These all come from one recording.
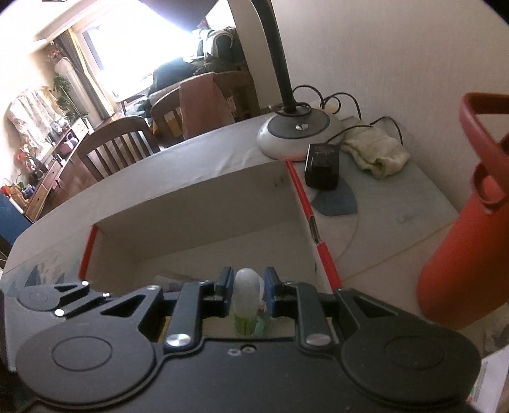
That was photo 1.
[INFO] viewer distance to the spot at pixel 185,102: 0.87 m
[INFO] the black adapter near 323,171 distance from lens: 0.33 m
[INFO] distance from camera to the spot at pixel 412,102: 0.33 m
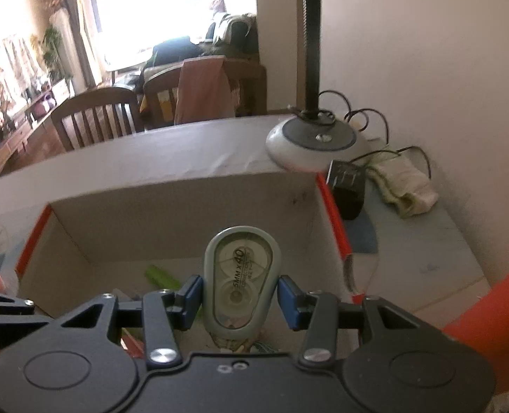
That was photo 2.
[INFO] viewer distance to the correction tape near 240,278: 0.14 m
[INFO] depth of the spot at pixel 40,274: 0.18 m
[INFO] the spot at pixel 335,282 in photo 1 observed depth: 0.16 m
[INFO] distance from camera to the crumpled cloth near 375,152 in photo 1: 0.35 m
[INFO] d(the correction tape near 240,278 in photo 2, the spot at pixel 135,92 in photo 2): 0.87 m
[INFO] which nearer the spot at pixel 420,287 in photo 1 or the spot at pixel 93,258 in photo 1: the spot at pixel 420,287 in photo 1
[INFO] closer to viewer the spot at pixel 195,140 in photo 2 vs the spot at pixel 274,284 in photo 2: the spot at pixel 274,284 in photo 2
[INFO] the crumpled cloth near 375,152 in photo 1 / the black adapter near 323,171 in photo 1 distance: 0.12 m
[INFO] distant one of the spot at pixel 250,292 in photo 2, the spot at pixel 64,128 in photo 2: the spot at pixel 64,128 in photo 2
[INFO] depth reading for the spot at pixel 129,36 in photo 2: 3.37 m
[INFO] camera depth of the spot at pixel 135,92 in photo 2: 0.77 m
